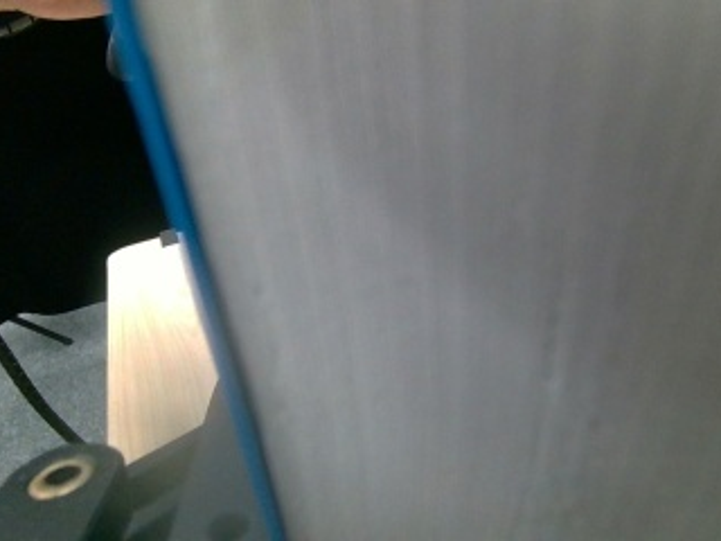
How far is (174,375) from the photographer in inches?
15.22

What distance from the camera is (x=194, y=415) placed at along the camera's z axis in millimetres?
345

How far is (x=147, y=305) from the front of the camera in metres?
0.488

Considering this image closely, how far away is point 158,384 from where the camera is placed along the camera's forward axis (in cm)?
37.9

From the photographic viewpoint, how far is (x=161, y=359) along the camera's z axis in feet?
1.336

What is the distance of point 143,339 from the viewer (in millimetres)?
437

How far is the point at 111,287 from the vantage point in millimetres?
530

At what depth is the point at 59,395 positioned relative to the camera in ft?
4.872

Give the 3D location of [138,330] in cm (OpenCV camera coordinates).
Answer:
(-20.0, 5.4, 45.0)

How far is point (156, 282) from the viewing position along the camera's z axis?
0.525 metres
